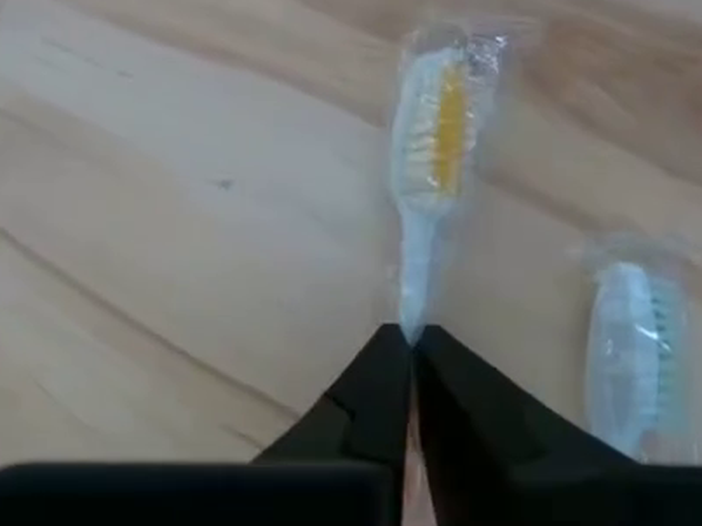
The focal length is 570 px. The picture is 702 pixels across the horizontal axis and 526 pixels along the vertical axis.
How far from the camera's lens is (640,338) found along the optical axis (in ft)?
0.352

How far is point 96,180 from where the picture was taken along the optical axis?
122 mm

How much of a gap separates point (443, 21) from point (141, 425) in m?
0.105

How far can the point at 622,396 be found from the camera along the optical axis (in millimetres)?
107

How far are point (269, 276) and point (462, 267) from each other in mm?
40

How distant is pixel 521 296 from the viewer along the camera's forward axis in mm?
113

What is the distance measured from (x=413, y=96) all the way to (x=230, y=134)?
39mm

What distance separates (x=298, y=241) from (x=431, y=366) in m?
0.044

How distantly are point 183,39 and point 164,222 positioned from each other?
40mm

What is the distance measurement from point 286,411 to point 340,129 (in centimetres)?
5.9

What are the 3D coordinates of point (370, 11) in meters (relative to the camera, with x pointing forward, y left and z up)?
(0.119, -0.004, 0.054)

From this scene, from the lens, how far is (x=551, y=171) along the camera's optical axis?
4.48 inches

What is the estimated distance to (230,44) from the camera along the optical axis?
12.1 centimetres

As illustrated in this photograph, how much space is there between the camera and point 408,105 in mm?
117

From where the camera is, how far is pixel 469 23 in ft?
0.383

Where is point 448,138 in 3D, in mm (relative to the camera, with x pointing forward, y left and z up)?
(115, -20, 26)

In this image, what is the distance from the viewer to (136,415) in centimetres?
11.8

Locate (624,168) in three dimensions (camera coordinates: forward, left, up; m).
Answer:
(0.113, -0.055, 0.019)
